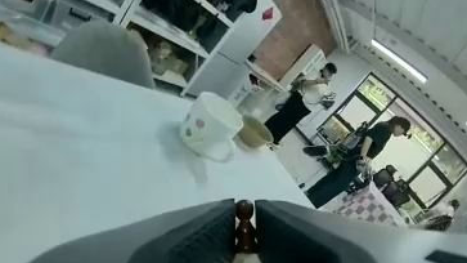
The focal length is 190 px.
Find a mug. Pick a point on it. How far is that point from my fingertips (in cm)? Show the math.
Where the fingertips would meet: pixel (257, 194), depth ≈ 11.0 cm
Mug: pixel (210, 126), depth ≈ 34.4 cm
Ahead = object depth - fingertip depth = 34.4 - 11.0 = 23.4 cm
Right of the fingertips ≈ -6.9 cm
Down from the fingertips ≈ -1.4 cm
Total distance = √(ahead² + right² + down²) = √(23.4² + (-6.9)² + (-1.4)²) = 24.4 cm
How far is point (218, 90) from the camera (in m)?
2.98
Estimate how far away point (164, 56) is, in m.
2.12
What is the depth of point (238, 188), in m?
0.39
